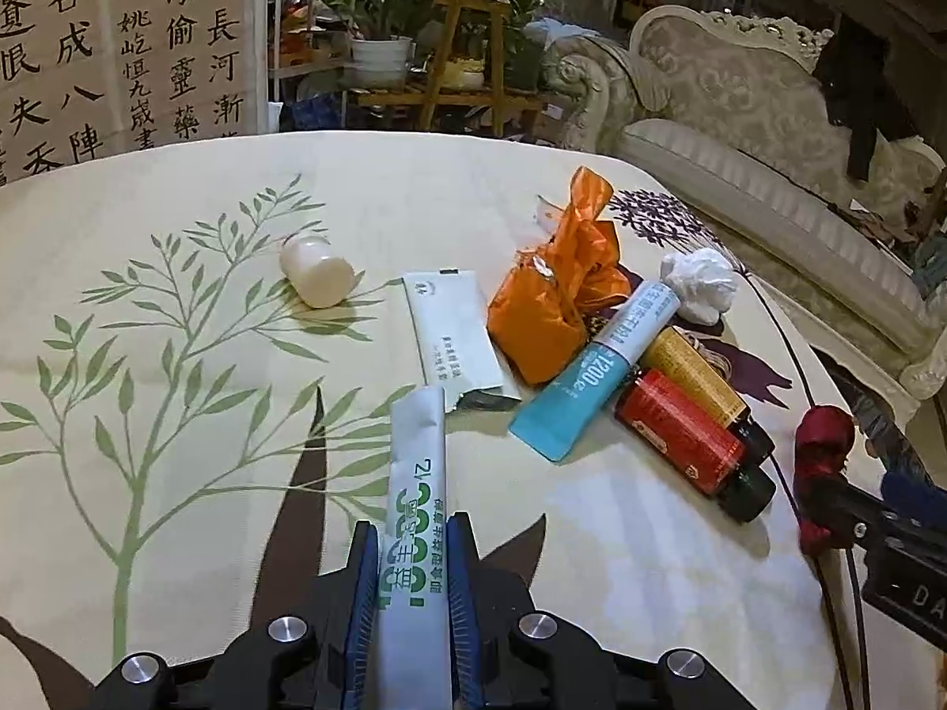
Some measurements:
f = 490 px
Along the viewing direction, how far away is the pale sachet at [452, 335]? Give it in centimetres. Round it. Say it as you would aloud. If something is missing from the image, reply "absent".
Nineteen centimetres
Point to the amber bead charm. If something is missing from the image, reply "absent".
absent
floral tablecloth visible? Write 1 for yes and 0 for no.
1
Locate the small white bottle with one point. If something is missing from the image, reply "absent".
[318, 267]
